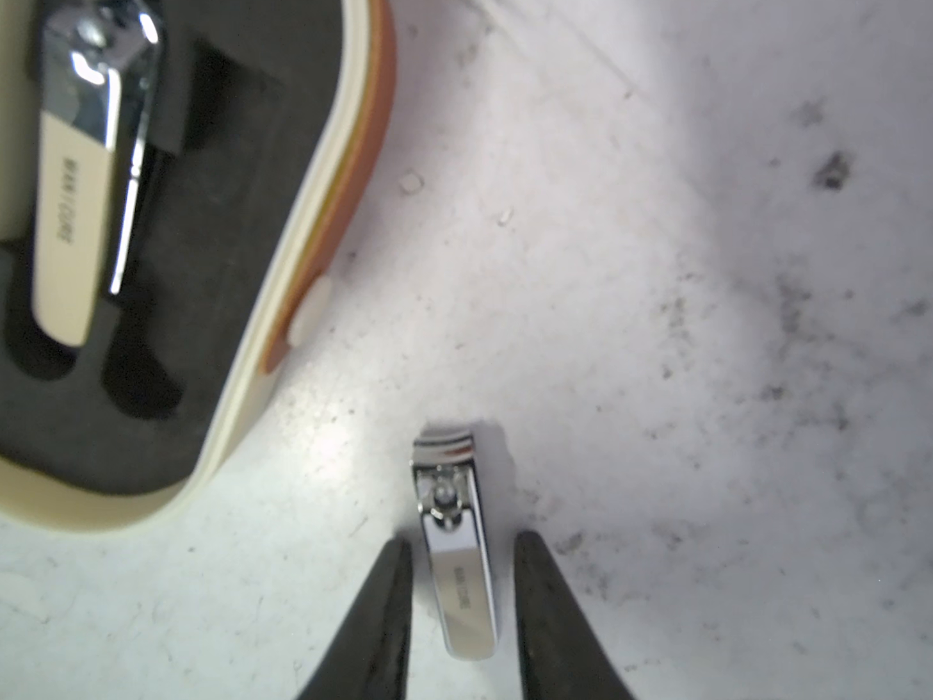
Question: Tell me the width of the small silver clipper in the real world. Report lengths in cm.
Answer: 1.2

